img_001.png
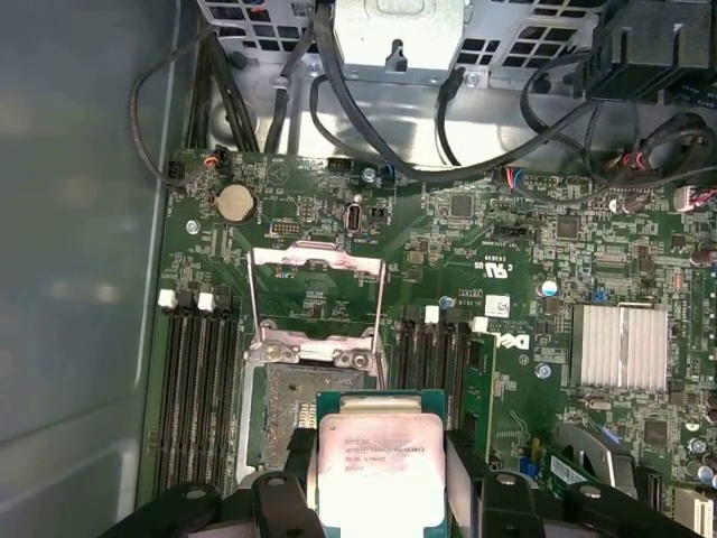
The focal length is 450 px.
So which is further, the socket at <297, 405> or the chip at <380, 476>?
the socket
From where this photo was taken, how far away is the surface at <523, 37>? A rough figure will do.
9 inches
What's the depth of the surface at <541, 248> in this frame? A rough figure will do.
9 inches
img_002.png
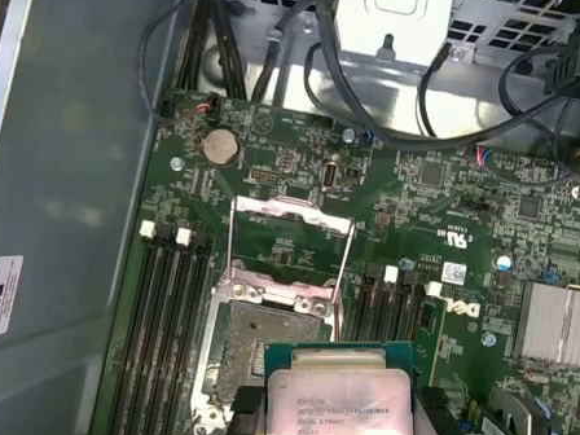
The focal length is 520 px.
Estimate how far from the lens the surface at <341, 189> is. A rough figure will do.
12 inches
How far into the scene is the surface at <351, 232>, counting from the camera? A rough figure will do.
11 inches
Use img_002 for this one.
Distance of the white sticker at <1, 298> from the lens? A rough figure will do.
8 inches
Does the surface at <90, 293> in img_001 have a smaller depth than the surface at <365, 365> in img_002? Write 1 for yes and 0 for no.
0
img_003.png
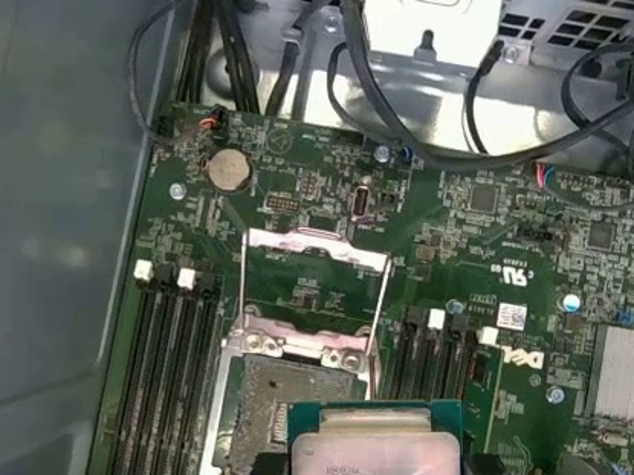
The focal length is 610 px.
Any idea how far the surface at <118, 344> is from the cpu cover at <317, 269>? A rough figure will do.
4 inches
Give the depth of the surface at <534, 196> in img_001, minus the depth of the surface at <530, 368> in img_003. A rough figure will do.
-2 inches
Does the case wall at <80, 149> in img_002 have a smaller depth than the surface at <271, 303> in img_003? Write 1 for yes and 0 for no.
1
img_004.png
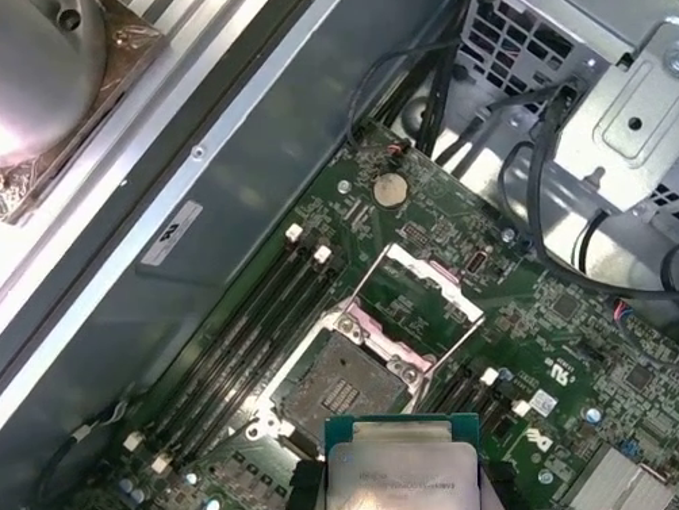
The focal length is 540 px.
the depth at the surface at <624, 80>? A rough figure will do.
9 inches
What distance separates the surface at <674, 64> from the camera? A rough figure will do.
9 inches
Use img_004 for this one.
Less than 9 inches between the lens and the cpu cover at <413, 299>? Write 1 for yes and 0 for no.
0
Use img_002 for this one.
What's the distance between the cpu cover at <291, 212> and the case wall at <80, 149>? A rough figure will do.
5 inches
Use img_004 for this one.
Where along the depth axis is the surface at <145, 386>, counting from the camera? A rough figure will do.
12 inches
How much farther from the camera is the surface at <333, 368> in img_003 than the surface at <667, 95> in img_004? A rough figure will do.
2 inches
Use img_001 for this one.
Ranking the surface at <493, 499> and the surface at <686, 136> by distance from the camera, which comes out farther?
the surface at <686, 136>
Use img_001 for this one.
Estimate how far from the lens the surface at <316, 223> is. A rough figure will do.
10 inches
